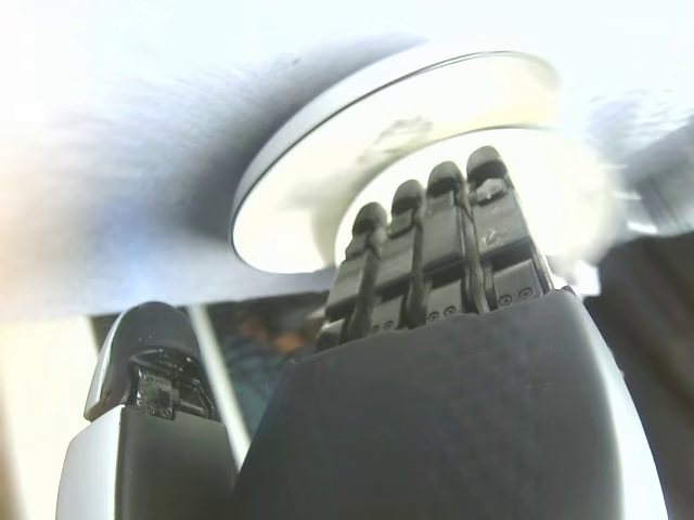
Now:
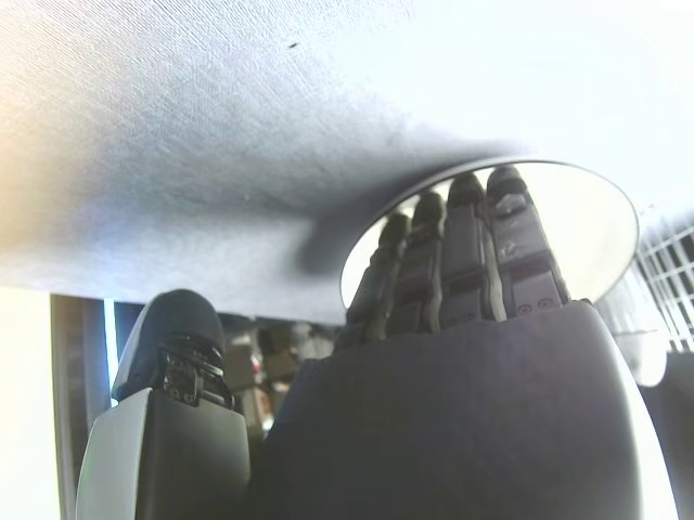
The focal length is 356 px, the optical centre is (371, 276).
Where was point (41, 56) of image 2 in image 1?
out of view
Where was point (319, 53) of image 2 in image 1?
out of view
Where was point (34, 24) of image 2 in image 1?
out of view
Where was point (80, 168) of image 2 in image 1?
out of view
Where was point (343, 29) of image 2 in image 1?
out of view
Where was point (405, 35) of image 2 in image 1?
out of view
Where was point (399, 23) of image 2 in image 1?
out of view
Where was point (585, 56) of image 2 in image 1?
out of view
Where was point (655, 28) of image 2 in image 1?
out of view
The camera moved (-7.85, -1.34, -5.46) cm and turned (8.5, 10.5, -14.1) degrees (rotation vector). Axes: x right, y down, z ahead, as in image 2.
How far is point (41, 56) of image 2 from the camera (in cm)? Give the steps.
Match in image 1: out of view, so can't triangulate
Depth by eye ≈ 8.3 cm
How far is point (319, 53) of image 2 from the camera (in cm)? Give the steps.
Match in image 1: out of view, so can't triangulate
Depth by eye ≈ 10.2 cm
